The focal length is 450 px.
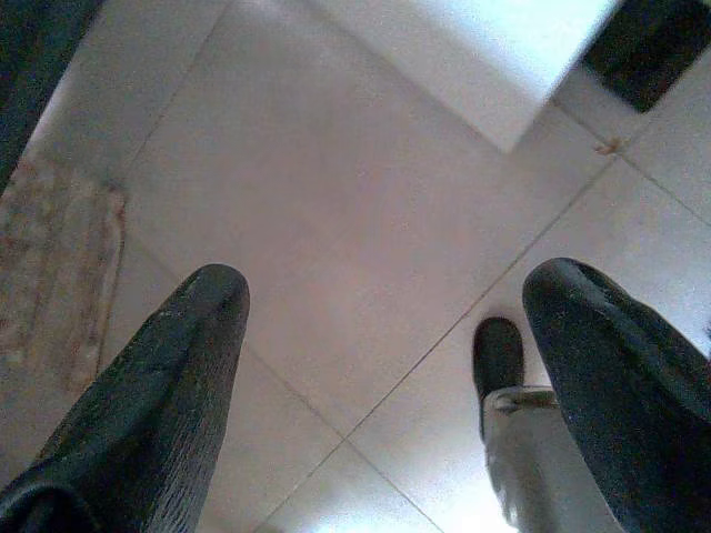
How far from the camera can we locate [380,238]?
0.65m

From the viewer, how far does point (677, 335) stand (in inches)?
2.78

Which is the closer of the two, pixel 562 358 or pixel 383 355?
pixel 562 358

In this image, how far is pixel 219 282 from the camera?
0.10m

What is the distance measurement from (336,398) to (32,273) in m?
0.56

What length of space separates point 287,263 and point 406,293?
0.18 metres

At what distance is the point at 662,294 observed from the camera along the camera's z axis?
58.7 centimetres

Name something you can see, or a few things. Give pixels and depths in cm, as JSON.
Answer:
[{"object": "worn mat", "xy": [56, 267], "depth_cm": 76.7}, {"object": "pale tiled floor", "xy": [334, 222], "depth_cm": 66.4}]

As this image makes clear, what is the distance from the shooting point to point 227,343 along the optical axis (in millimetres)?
88

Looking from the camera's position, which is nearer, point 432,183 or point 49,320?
point 432,183

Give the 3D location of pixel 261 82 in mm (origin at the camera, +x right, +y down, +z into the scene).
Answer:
(-146, -274, 679)

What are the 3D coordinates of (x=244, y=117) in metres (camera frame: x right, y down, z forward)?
(-0.174, -0.226, 0.689)

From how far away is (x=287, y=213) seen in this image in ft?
2.23

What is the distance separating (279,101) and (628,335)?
2.208 feet

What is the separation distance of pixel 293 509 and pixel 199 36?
2.497 feet

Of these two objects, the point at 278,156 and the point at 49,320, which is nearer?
the point at 278,156

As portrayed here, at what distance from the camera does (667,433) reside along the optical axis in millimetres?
60

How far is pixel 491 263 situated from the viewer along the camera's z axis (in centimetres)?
62.3
